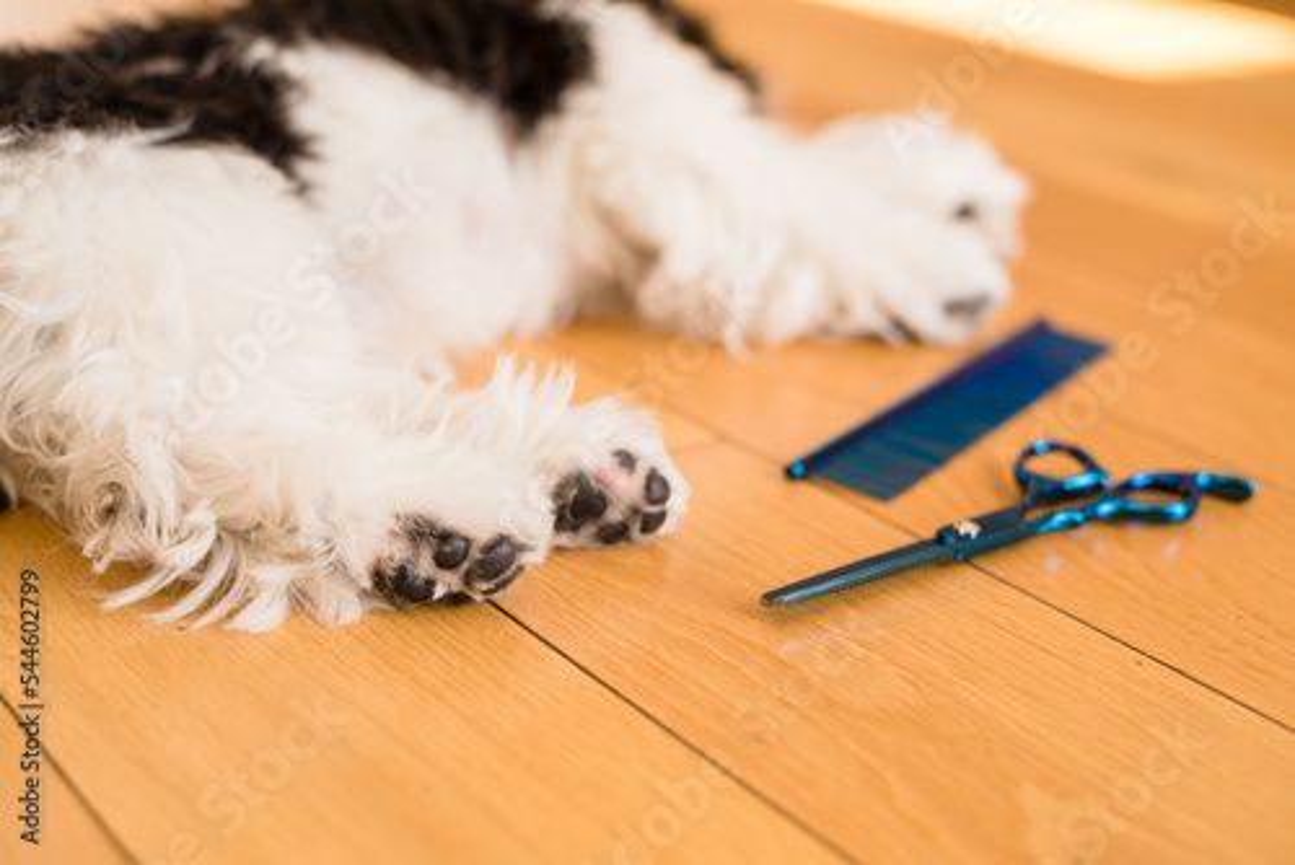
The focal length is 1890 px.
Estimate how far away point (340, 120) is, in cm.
70.7
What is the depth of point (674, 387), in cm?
75.0
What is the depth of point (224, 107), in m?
0.651
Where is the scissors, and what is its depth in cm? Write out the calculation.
Location: (1026, 524)
Edges: (762, 596), (1249, 483)
Span in the image = √((1249 - 762)² + (596 - 483)²) = 500 px
True span ≈ 17.1 cm
Distance from the camera = focal length × true span / span in the image = 1890 × 17.1 / 500 = 64.6 cm
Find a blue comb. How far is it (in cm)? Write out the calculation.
Location: (949, 415)
Edges: (791, 477), (1099, 343)
Span in the image = √((1099 - 791)² + (477 - 343)²) = 336 px
True span ≈ 13.0 cm
Distance from the camera = focal length × true span / span in the image = 1890 × 13.0 / 336 = 73.1 cm
